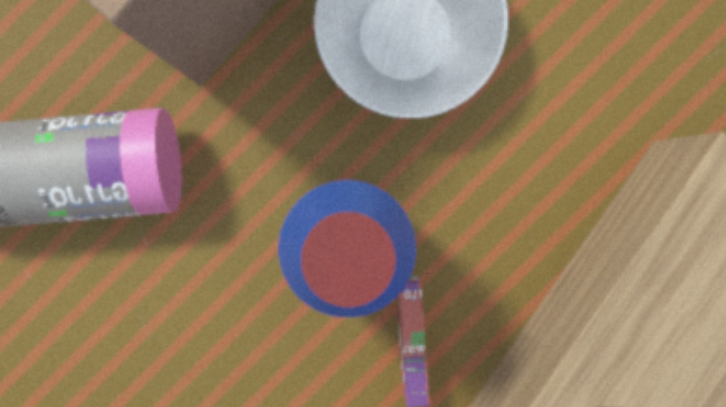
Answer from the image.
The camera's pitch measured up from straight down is 2°.
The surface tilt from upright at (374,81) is 37°.
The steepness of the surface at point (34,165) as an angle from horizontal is 4°.
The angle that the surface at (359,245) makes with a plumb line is 90°.
